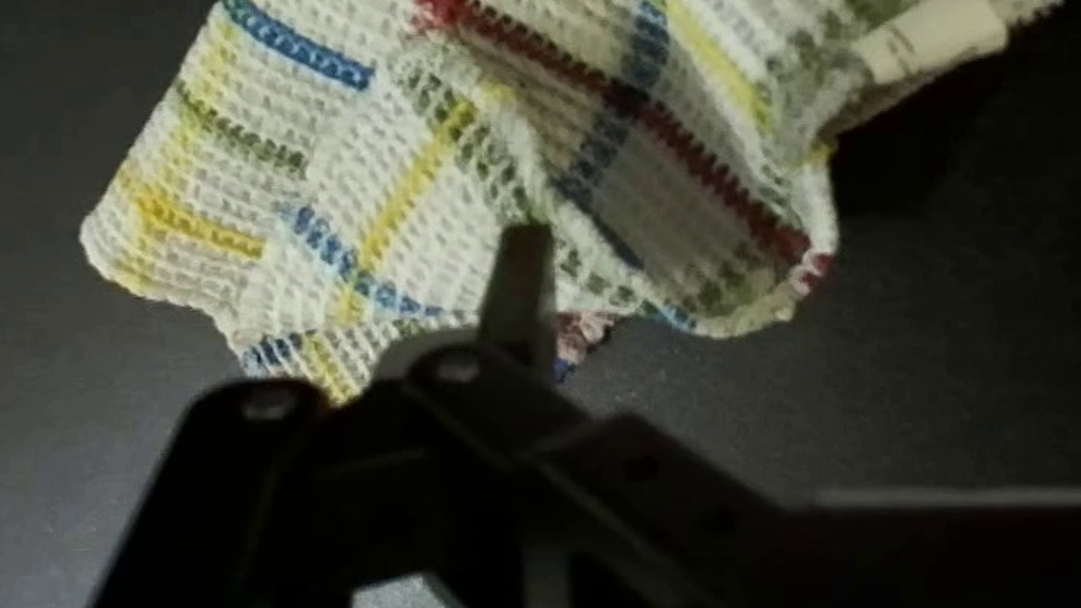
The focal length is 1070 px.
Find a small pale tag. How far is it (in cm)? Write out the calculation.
Position in the image: (944, 34)
Edge pixels: (868, 66), (994, 10)
Span in pixels = sqrt((994 - 868)**2 + (66 - 10)**2) = 138 px
Actual span ~ 2.1 cm
Depth = focal length * actual span / span in pixels = 1070 * 2.1 / 138 = 16.3 cm
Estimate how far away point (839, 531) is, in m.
0.086
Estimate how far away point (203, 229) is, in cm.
23.9
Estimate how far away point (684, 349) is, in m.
0.234
